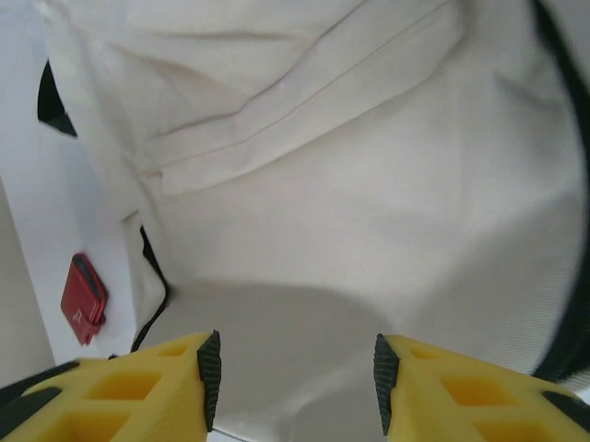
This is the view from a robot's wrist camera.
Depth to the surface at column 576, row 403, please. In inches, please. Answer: approximately 2.4 in
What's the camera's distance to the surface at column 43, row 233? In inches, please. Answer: approximately 20.0 in
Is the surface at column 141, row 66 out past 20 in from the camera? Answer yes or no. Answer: no
